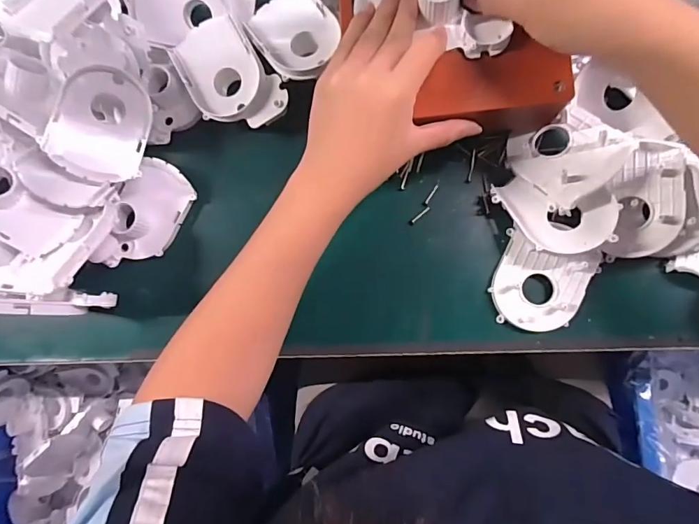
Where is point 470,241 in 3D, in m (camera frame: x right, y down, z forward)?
(0.099, -0.017, 0.356)

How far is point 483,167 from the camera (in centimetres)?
35.6

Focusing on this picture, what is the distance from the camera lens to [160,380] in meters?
0.290

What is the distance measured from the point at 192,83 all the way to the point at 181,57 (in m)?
0.024

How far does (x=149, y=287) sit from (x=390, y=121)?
10.05 inches

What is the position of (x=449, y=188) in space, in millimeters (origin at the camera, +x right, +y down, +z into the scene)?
(83, -61, 360)

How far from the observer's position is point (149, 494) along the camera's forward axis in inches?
9.52

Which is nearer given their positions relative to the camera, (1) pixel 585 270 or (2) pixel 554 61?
(2) pixel 554 61

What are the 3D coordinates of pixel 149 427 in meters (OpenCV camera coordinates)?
(-0.124, 0.102, 0.270)

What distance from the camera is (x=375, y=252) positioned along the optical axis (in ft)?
1.167

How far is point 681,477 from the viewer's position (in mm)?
675

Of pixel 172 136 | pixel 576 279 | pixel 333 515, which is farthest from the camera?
pixel 172 136

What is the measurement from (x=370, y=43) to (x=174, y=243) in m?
0.231

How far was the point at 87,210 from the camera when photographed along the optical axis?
349mm

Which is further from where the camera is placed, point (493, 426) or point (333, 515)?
point (493, 426)

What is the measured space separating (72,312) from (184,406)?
147 millimetres

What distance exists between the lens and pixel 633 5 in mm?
226

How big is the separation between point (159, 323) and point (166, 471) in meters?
0.155

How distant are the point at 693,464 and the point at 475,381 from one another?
50.5 cm

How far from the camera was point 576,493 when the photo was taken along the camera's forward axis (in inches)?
8.49

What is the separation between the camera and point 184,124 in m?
0.381

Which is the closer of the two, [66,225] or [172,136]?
[66,225]

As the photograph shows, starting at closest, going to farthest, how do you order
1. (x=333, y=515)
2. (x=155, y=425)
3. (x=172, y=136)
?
(x=333, y=515) < (x=155, y=425) < (x=172, y=136)
